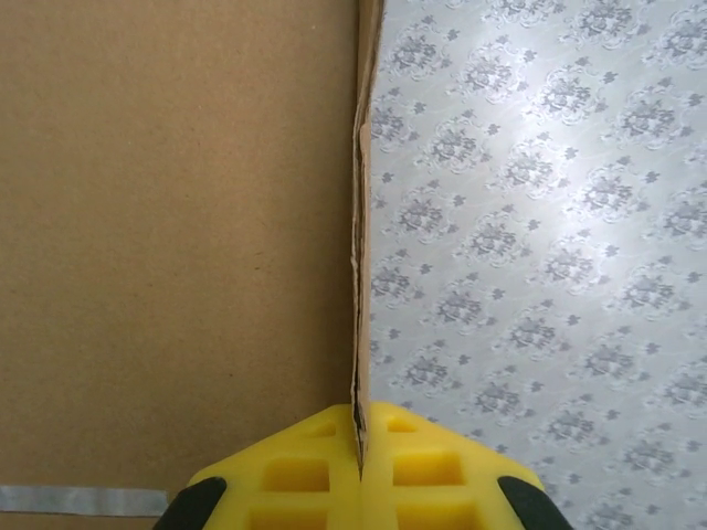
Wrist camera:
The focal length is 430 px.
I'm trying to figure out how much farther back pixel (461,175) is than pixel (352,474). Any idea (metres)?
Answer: 0.428 m.
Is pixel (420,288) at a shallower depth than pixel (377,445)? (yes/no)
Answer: No.
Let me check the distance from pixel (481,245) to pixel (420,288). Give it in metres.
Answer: 0.086 m.
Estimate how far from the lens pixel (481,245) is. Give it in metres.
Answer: 0.496 m.
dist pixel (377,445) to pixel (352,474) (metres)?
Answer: 0.008 m.
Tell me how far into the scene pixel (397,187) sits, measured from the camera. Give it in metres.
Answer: 0.508 m.
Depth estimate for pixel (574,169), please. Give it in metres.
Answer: 0.472 m.
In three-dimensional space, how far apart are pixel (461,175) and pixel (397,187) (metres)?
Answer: 0.074 m.
